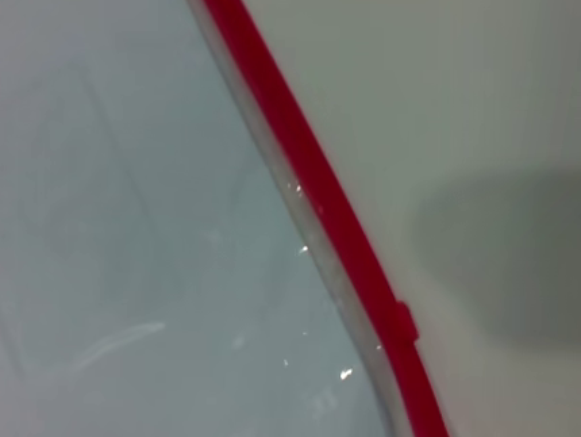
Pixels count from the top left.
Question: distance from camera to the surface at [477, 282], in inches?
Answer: ~9.5 in.

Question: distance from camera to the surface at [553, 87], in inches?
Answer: ~9.7 in.

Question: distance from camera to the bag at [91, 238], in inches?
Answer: ~10.8 in.

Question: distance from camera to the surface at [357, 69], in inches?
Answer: ~10.3 in.

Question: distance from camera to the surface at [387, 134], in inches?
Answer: ~10.0 in.

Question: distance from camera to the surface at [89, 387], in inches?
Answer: ~10.4 in.

